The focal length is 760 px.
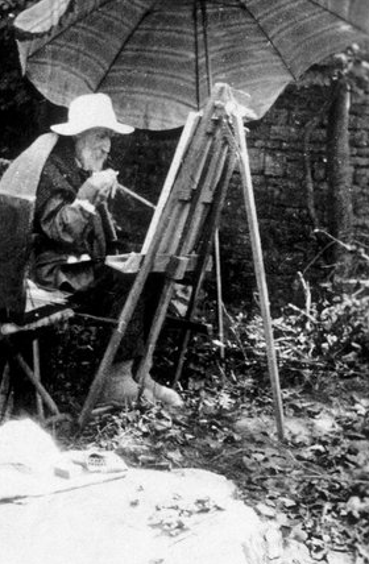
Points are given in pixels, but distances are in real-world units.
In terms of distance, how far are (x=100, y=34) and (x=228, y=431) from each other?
104 inches

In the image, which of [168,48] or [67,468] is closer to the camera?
[67,468]

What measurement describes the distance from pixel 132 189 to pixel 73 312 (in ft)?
10.0

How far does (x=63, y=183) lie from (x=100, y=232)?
15.9 inches

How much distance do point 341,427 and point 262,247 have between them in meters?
2.73

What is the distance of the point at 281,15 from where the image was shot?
481 centimetres

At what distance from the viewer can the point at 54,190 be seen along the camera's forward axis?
428 centimetres

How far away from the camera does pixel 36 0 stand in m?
5.22

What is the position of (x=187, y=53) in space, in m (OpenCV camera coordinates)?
(0.02, -1.55, 5.16)

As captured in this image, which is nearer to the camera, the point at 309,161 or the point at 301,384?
the point at 301,384

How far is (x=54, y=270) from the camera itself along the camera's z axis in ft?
14.2

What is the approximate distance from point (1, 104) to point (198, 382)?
2.67 meters

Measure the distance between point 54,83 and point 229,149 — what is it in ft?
4.23

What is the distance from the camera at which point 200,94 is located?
524 centimetres

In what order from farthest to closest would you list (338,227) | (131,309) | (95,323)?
1. (338,227)
2. (95,323)
3. (131,309)

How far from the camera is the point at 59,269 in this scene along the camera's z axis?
430 centimetres

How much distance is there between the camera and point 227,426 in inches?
173

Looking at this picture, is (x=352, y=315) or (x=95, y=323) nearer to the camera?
(x=352, y=315)

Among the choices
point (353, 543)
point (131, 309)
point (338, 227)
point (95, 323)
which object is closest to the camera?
point (353, 543)

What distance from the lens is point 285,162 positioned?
6.80 metres

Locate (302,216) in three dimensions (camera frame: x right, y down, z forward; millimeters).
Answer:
(1041, -576, 6761)

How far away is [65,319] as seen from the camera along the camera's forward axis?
4.16 meters

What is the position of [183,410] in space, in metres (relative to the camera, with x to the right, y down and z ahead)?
(0.00, 0.77, 4.57)
